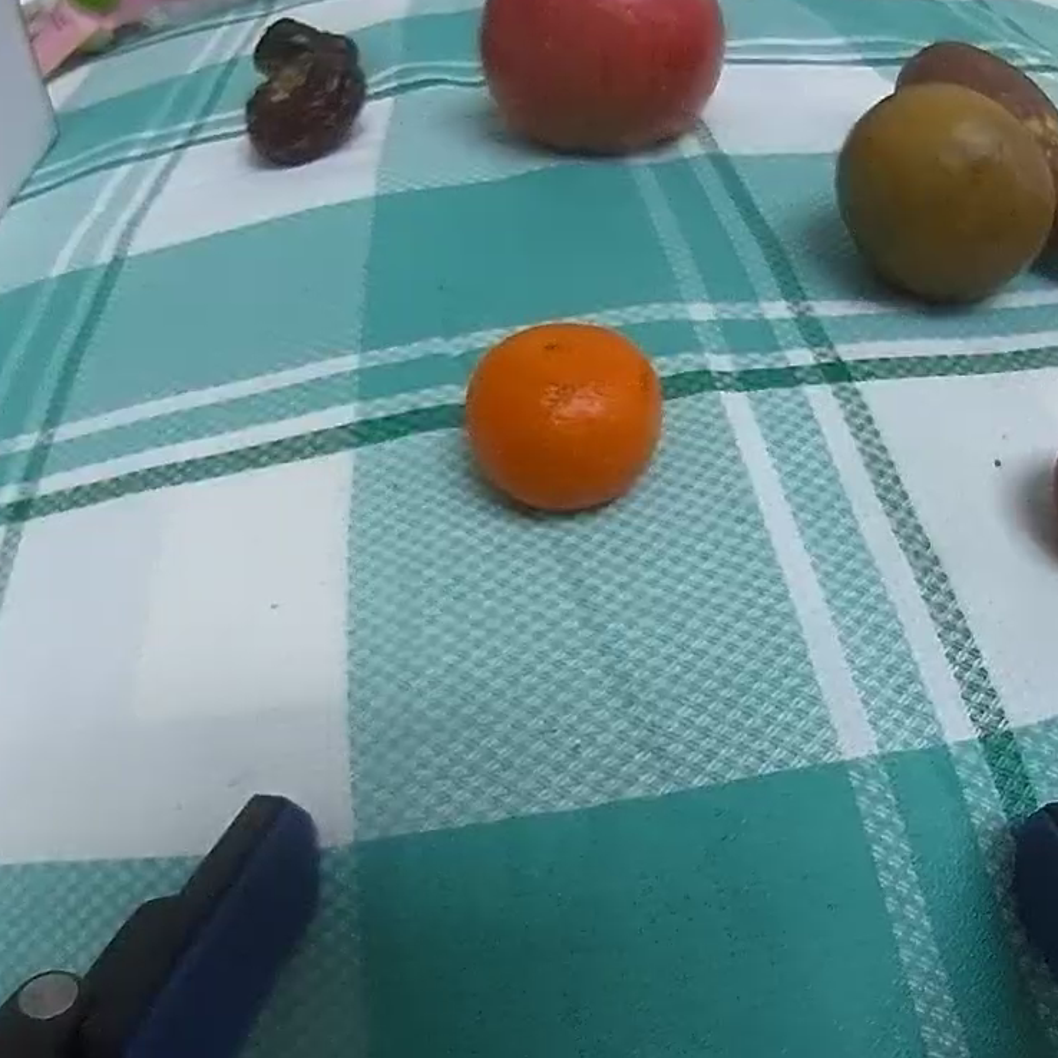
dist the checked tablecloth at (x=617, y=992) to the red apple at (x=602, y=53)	20.4 cm.
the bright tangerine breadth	3.2 cm.
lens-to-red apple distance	19.5 cm.
